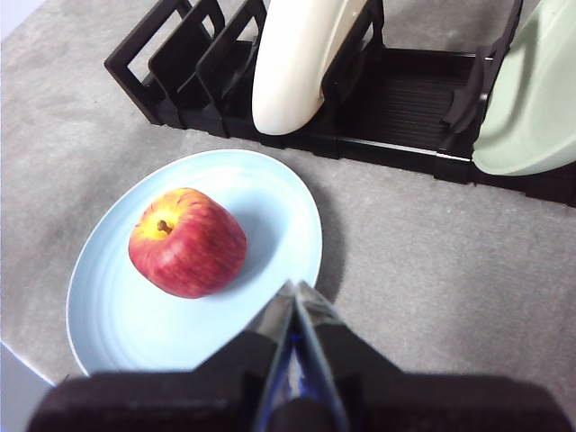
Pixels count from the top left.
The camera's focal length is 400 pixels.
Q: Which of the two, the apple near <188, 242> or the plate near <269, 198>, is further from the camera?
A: the plate
